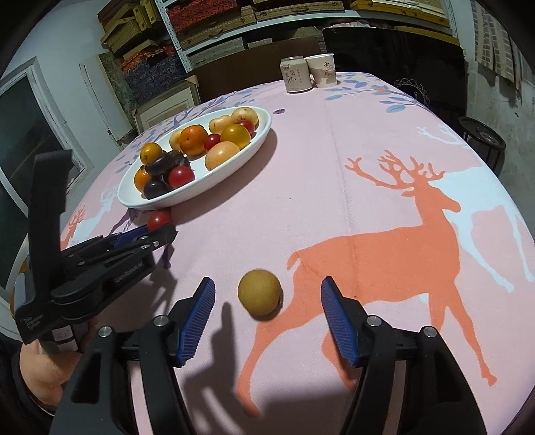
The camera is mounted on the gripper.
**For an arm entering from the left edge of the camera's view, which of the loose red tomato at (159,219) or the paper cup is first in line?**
The loose red tomato.

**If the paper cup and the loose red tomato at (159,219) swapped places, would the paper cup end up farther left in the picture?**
Yes.

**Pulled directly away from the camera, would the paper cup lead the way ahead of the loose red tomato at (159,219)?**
Yes.

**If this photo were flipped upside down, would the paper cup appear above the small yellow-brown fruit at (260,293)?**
No.

